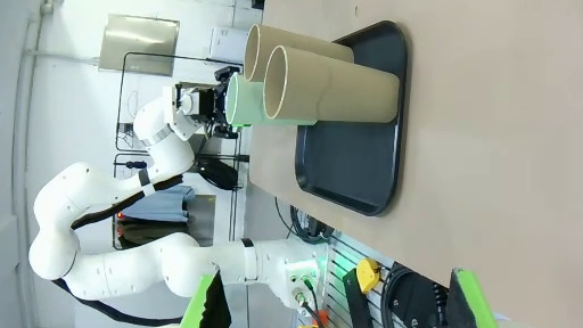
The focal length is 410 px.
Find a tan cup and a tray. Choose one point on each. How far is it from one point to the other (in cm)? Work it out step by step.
Tan cup: at (308, 87), depth ≈ 44.4 cm
Tray: at (347, 161), depth ≈ 63.4 cm
Offset across the image ≈ 9.4 cm
Depth offset = 63.4 - 44.4 = 19.0 cm
Straight-line distance = √(offset across the image² + depth offset²) = √(9.4² + 19.0²) = 21.2 cm
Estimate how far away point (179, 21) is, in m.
4.022
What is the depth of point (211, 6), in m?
4.130
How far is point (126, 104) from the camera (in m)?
3.908
